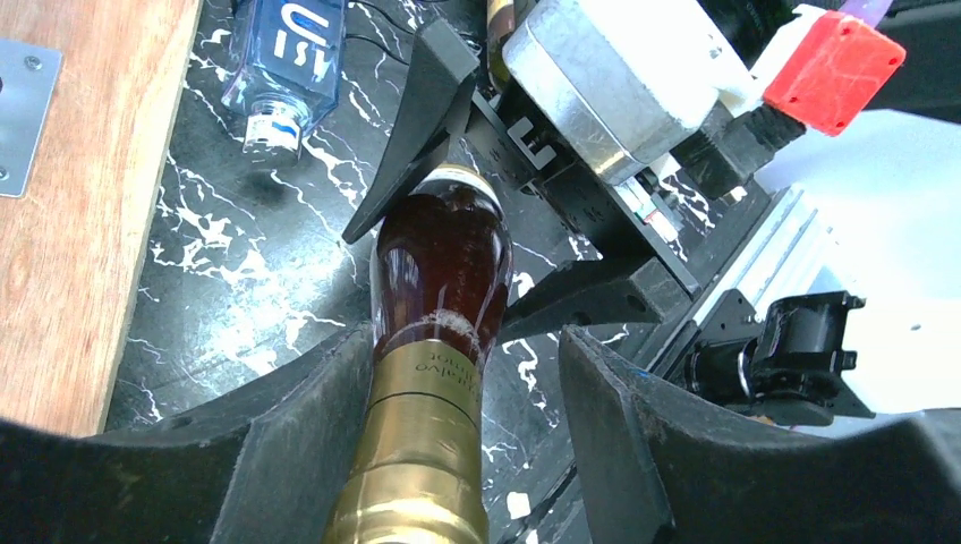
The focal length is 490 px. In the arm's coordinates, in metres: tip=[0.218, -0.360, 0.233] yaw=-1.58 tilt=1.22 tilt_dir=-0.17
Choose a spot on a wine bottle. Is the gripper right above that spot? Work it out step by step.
Wine bottle: at (442, 261)
Spot straight below the gripper: (445, 342)
Gap right in the picture ≈ 0.007 m
Gap up in the picture ≈ 0.038 m
Picture right, in the arm's axes = (cos(yaw), sin(yaw)) = (cos(-1.58), sin(-1.58)) = (-0.009, -1.000)
Picture up, in the arm's axes = (-sin(yaw), cos(yaw)) = (1.000, -0.009)
Move = gap right × picture right + gap up × picture up = 0.007 × (-0.009, -1.000) + 0.038 × (1.000, -0.009) = (0.038, -0.007) m
New position = tip + move = (0.218, -0.360) + (0.038, -0.007) = (0.256, -0.367) m
Distance to move = √(0.038² + (-0.007)²) = 0.039 m
Lined up (within 0.02 m)? 0.039 ≥ 0.02, so no
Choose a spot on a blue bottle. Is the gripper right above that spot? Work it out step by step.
Blue bottle: at (288, 33)
Spot straight below the gripper: (445, 342)
Gap right in the picture ≈ -0.065 m
Gap up in the picture ≈ 0.204 m
Picture right, in the arm's axes = (cos(yaw), sin(yaw)) = (cos(-1.58), sin(-1.58)) = (-0.009, -1.000)
Picture up, in the arm's axes = (-sin(yaw), cos(yaw)) = (1.000, -0.009)
Move = gap right × picture right + gap up × picture up = -0.065 × (-0.009, -1.000) + 0.204 × (1.000, -0.009) = (0.205, 0.063) m
New position = tip + move = (0.218, -0.360) + (0.205, 0.063) = (0.423, -0.297) m
Distance to move = √(0.205² + 0.063²) = 0.214 m
Lined up (within 0.02 m)? 0.214 ≥ 0.02, so no
